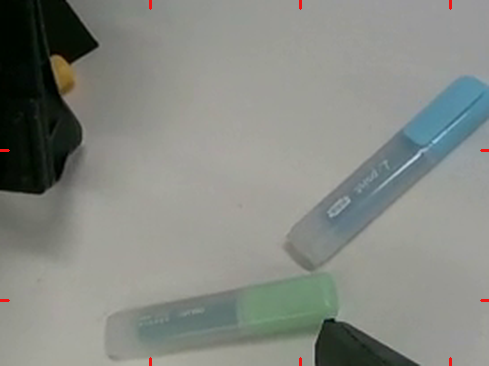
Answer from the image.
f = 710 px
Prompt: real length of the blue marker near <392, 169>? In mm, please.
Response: approximately 118 mm

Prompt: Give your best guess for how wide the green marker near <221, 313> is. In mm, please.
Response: approximately 25 mm

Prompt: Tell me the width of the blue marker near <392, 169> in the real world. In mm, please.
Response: approximately 23 mm

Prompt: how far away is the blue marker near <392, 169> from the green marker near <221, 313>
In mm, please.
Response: approximately 104 mm

